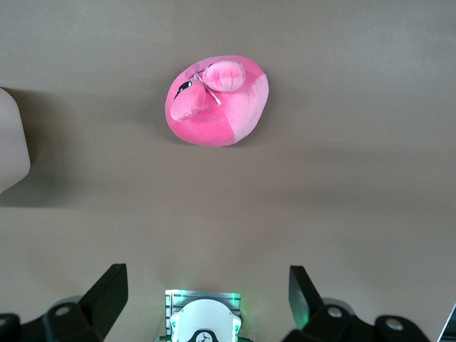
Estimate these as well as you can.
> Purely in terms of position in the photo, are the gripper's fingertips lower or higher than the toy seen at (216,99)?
lower
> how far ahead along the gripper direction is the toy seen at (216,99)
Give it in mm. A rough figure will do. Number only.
240
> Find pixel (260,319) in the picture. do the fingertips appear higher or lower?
higher
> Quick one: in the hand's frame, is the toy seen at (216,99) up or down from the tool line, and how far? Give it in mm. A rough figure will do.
135 up
